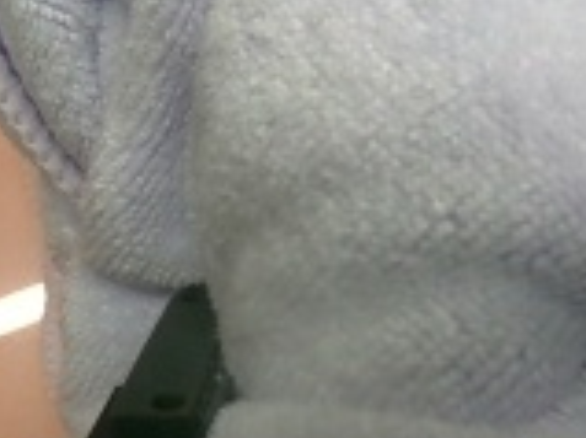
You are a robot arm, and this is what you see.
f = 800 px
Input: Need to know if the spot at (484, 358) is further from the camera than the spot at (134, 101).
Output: no
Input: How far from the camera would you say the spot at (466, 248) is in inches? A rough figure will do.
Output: ~3 in
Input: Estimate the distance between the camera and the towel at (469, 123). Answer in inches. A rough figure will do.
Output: ~3 in
